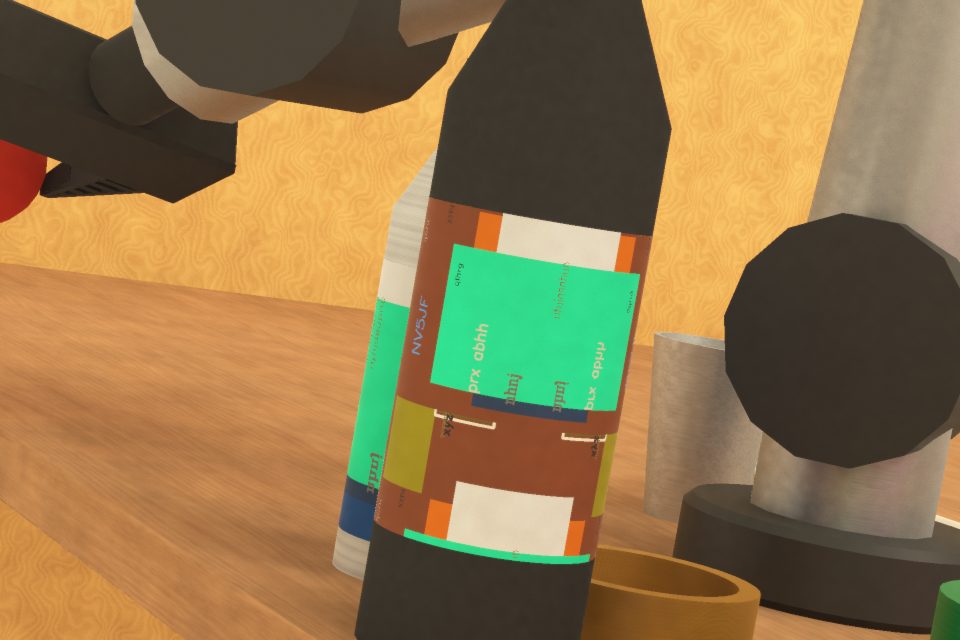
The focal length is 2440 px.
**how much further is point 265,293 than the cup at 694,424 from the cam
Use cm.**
88.5 centimeters

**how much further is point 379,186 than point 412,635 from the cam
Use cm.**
131.4 centimeters

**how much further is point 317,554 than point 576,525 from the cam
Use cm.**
15.7 centimeters

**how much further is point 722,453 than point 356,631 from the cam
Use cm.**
37.1 centimeters

